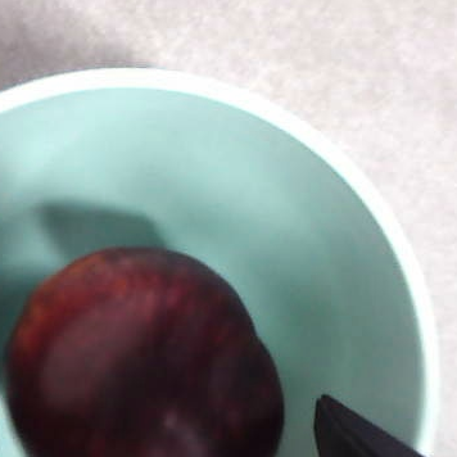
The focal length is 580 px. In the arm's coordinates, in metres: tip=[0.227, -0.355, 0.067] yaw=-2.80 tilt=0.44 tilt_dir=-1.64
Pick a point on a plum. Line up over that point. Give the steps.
Plum: at (143, 403)
Where the gripper would land: (160, 415)
Offset right in the image ≈ -0.007 m
Offset up in the image ≈ 0.006 m
Image right, in the arm's axes = (cos(yaw), sin(yaw)) = (cos(-2.80), sin(-2.80)) = (-0.942, -0.335)
Image up, in the arm's axes = (-sin(yaw), cos(yaw)) = (0.335, -0.942)
Move = offset right × image right + offset up × image up = -0.007 × (-0.942, -0.335) + 0.006 × (0.335, -0.942) = (0.009, -0.003) m
New position = tip + move = (0.227, -0.355) + (0.009, -0.003) = (0.236, -0.358) m
Distance to move = √(0.009² + (-0.003)²) = 0.009 m
Already lined up (within 0.02 m)? 0.009 < 0.02, so yes
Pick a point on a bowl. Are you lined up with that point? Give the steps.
Bowl: at (122, 82)
Where the gripper would land: (160, 415)
Offset right in the image ≈ -0.010 m
Offset up in the image ≈ 0.064 m
Image right, in the arm's axes = (cos(yaw), sin(yaw)) = (cos(-2.80), sin(-2.80)) = (-0.942, -0.335)
Image up, in the arm's axes = (-sin(yaw), cos(yaw)) = (0.335, -0.942)
Move = offset right × image right + offset up × image up = -0.010 × (-0.942, -0.335) + 0.064 × (0.335, -0.942) = (0.031, -0.057) m
New position = tip + move = (0.227, -0.355) + (0.031, -0.057) = (0.258, -0.412) m
Distance to move = √(0.031² + (-0.057)²) = 0.065 m
Lined up (within 0.02 m)? 0.065 ≥ 0.02, so no
